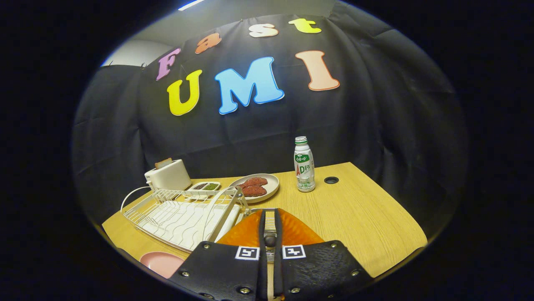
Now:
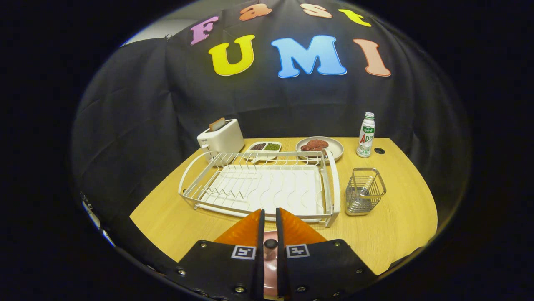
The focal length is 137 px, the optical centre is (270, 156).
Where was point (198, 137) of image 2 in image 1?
[145, 174]
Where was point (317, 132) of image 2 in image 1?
[261, 169]
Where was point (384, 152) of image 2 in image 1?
[337, 181]
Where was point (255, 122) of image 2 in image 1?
[202, 163]
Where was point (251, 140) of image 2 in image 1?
[198, 180]
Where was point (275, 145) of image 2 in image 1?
[215, 185]
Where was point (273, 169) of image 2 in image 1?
[198, 207]
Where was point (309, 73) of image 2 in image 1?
[246, 105]
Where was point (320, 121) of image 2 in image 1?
[262, 155]
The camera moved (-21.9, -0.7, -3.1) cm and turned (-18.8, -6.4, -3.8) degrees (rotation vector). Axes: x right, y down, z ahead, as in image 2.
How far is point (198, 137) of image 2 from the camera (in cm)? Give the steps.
In image 1: (145, 174)
Lens distortion: too large to triangulate
Estimated depth ≈ 52.4 cm
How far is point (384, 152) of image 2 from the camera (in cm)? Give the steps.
In image 1: (337, 181)
Lens distortion: too large to triangulate
Estimated depth ≈ 45.9 cm
